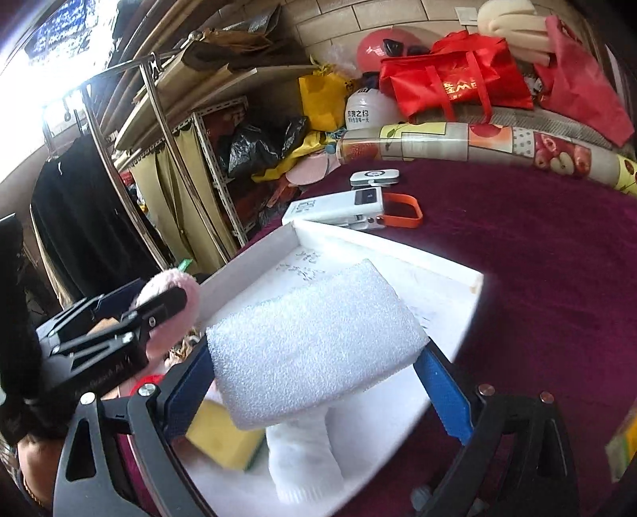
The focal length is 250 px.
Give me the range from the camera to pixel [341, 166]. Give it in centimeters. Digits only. 57.9
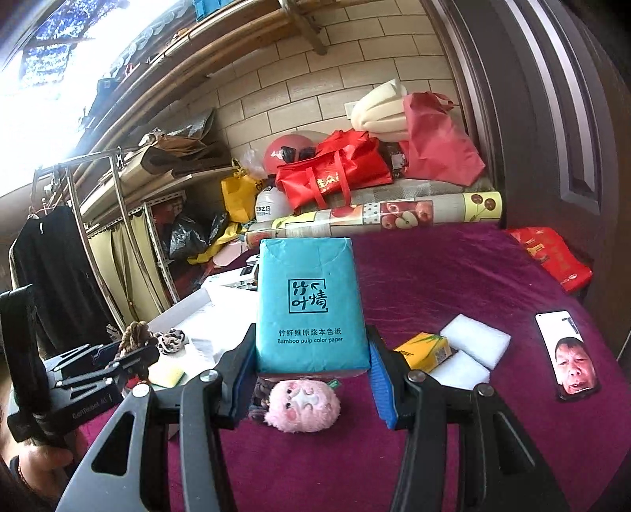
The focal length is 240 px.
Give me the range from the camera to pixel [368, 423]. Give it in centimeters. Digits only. 20.6
